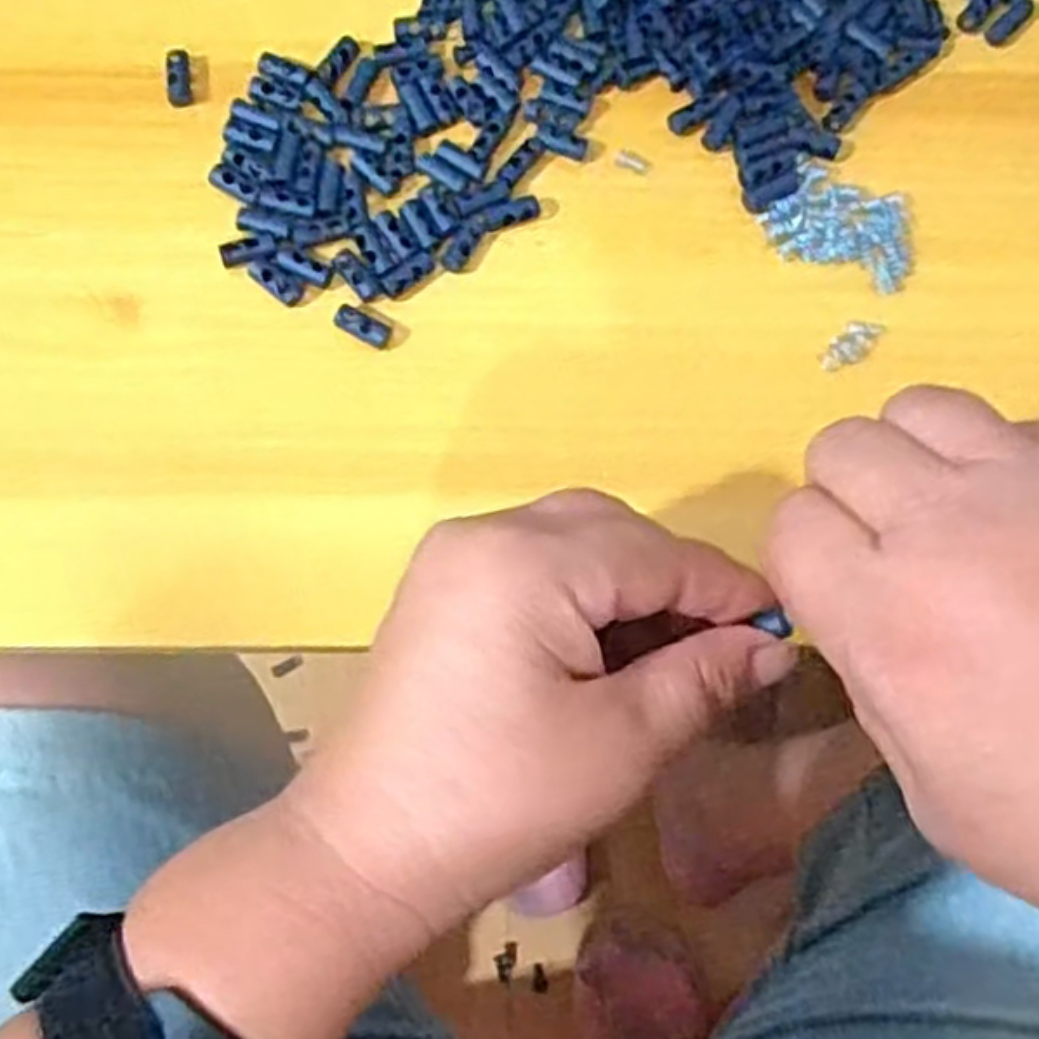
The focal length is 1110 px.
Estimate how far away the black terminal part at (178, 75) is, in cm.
37.0
